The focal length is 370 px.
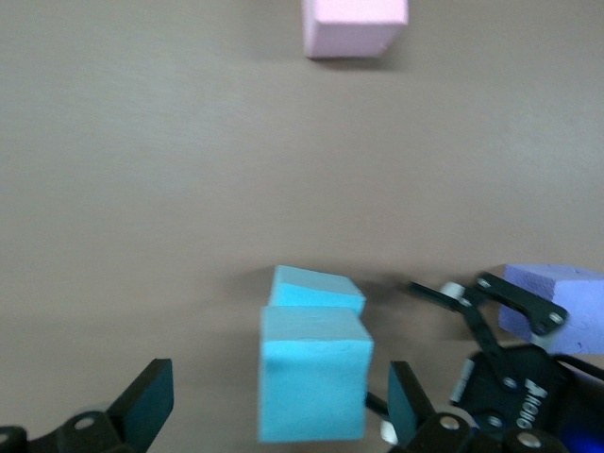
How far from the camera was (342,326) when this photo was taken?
210 millimetres

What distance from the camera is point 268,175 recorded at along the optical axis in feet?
1.010

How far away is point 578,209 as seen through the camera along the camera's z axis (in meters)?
0.341

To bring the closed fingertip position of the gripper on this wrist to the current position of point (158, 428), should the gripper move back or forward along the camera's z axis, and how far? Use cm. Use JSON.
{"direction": "back", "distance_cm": 3.0}

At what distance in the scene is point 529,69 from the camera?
320 millimetres

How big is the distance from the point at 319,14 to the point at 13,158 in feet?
0.847

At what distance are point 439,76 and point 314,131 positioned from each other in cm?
11.8

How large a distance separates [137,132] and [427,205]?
25.3cm

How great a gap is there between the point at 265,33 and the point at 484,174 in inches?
8.83

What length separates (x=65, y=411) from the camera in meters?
0.314

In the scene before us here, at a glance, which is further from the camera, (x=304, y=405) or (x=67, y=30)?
(x=67, y=30)

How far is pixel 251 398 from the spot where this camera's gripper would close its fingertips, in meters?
0.193

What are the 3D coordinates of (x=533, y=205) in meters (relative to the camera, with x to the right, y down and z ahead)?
(0.211, -0.023, 0.336)

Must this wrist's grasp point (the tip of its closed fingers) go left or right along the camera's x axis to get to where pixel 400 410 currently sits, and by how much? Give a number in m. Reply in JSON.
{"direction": "right", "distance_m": 0.044}

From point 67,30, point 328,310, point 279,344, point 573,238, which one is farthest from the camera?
point 573,238

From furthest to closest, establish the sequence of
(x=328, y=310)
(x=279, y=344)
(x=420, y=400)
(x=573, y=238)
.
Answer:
(x=573, y=238) → (x=328, y=310) → (x=279, y=344) → (x=420, y=400)

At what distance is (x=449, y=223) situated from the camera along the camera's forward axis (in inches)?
12.97

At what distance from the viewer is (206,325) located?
1.044ft

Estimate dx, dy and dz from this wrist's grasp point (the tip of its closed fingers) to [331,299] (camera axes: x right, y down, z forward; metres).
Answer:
(0.029, -0.014, 0.090)

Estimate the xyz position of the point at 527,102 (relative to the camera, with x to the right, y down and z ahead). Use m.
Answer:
(0.198, -0.114, 0.323)

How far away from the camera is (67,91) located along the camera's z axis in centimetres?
28.4

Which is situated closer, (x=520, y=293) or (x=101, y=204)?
(x=520, y=293)

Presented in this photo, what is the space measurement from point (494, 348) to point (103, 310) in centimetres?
30.2

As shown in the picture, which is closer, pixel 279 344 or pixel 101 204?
pixel 279 344

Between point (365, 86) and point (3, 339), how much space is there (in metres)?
0.369

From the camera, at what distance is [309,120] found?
1.003 ft

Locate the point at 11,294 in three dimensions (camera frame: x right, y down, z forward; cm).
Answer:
(-24.1, 5.3, 29.8)
